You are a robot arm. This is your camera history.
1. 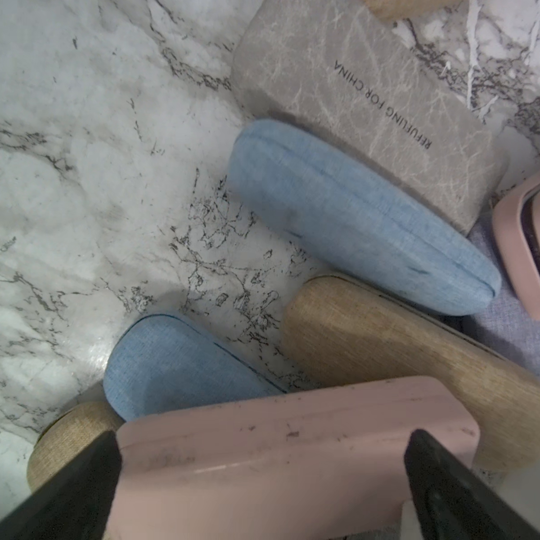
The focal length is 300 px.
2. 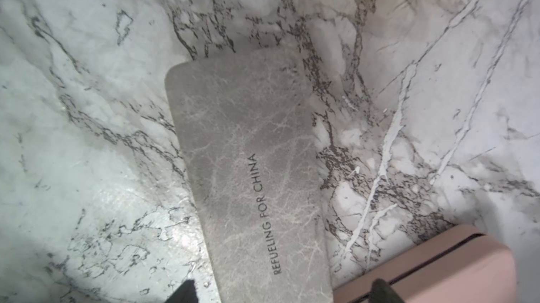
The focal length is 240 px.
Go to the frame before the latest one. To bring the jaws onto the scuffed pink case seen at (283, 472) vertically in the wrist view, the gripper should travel 2.4 centimeters down.
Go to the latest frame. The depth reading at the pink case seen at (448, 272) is 15.8 centimeters.
